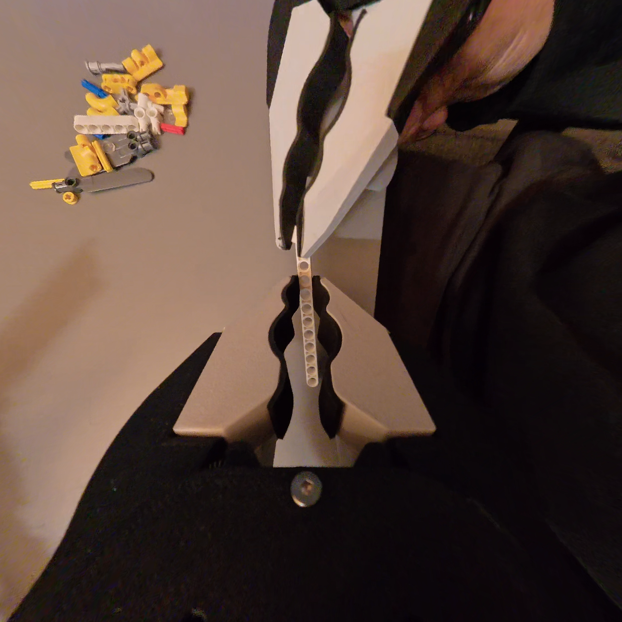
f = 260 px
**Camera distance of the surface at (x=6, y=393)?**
17 cm

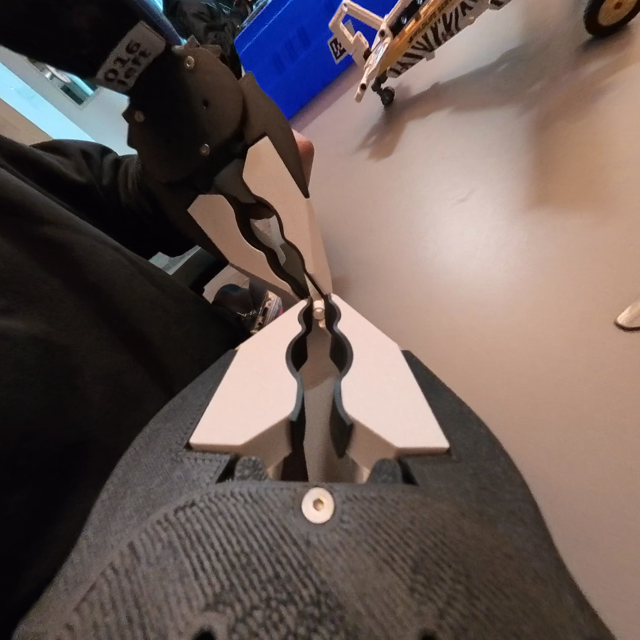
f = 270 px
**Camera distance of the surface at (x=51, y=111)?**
306 cm

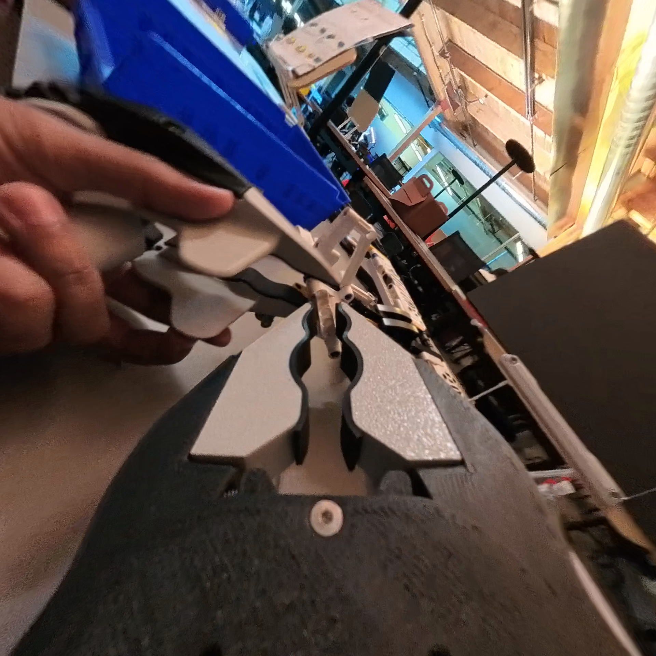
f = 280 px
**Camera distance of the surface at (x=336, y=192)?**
39 cm

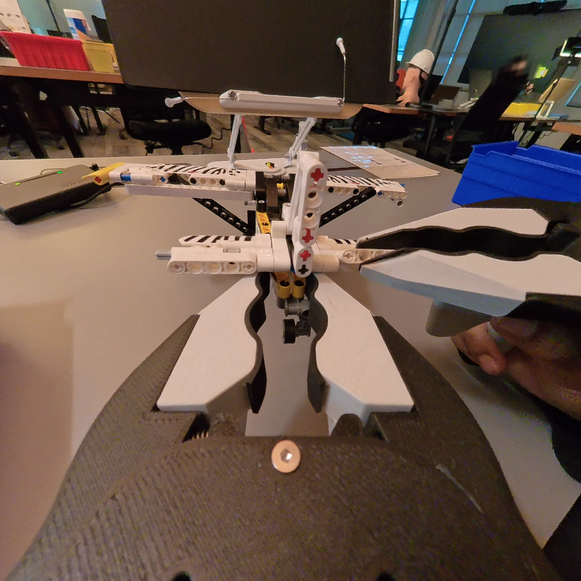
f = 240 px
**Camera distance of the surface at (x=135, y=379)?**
7 cm

